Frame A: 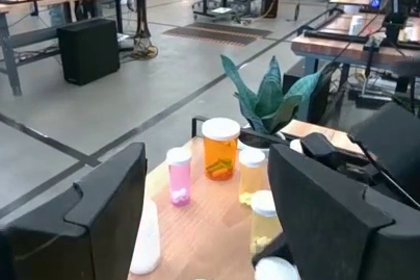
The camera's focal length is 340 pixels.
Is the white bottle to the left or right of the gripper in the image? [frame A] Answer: Left.
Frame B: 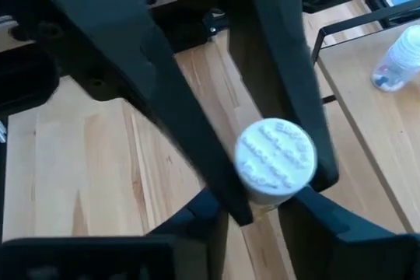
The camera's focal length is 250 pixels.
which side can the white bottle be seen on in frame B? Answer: Right.
